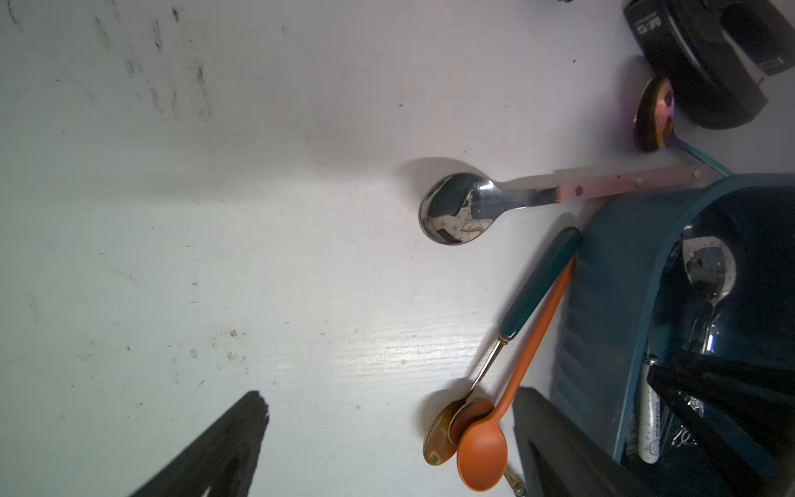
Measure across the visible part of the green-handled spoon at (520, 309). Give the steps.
Real span ~ 18.8 cm
Edges: (428, 463), (570, 226)
Span in the image = sqrt((570 - 428)**2 + (463 - 226)**2) = 276 px
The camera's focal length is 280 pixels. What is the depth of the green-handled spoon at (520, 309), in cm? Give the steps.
Distance from the camera = focal length * real span / span in the image = 280 * 18.8 / 276 = 19.1 cm
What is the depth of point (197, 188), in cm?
15.9
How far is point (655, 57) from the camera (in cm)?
17.1
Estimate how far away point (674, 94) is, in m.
0.180
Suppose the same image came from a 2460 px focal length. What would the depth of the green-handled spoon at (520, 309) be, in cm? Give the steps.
Distance from the camera = focal length * real span / span in the image = 2460 * 18.8 / 276 = 167.6 cm
